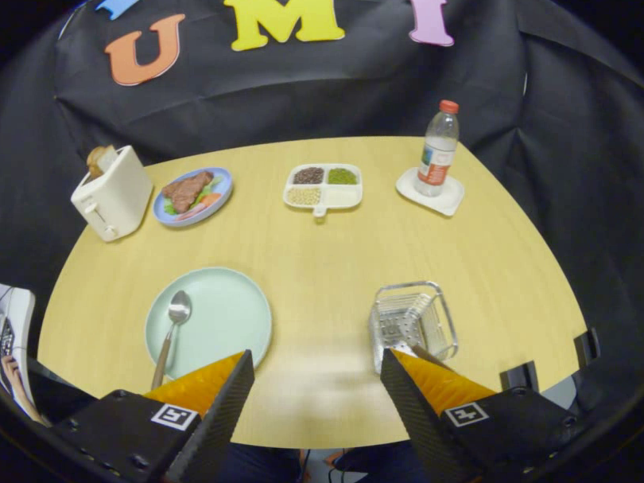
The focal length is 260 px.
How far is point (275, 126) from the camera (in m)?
0.787
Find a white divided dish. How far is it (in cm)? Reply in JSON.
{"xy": [323, 185], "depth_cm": 52.7}
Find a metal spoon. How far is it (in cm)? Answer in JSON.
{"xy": [172, 333], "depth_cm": 30.3}
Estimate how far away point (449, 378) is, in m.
0.093
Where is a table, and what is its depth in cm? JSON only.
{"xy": [317, 261], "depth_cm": 41.3}
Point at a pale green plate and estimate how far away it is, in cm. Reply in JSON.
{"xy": [225, 312], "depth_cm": 34.4}
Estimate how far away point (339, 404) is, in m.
0.247
